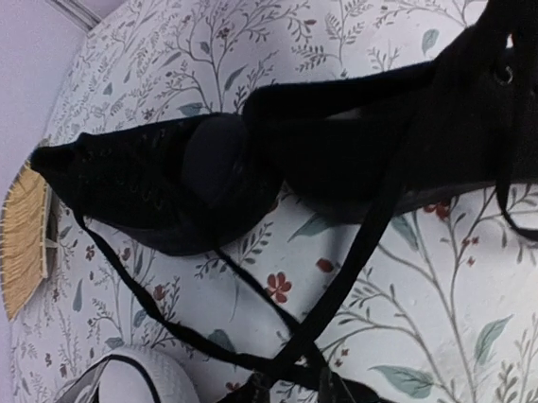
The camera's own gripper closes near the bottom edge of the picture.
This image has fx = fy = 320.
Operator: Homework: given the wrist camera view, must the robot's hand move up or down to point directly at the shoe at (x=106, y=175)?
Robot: up
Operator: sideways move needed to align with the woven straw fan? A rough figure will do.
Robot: left 370 mm
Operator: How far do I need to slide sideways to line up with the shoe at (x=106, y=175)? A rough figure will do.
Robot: left 131 mm
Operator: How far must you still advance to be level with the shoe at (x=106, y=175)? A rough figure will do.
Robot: approx. 129 mm
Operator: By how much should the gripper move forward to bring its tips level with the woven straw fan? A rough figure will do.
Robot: approx. 231 mm
